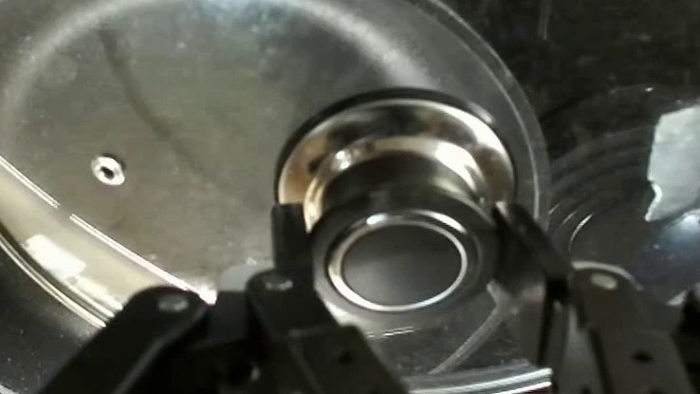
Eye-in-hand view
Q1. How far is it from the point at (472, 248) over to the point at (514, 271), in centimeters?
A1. It comes to 1.2 centimeters.

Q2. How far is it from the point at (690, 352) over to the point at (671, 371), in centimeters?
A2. It comes to 2.8 centimeters.

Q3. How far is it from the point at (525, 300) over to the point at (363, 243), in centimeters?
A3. It comes to 3.6 centimeters.

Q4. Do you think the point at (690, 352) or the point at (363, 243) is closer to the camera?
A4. The point at (690, 352), I think.

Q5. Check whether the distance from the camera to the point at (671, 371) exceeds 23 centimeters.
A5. nope

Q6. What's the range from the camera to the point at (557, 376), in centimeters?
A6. Looks like 13.7 centimeters.

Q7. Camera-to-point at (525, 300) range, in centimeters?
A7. Around 15.2 centimeters.

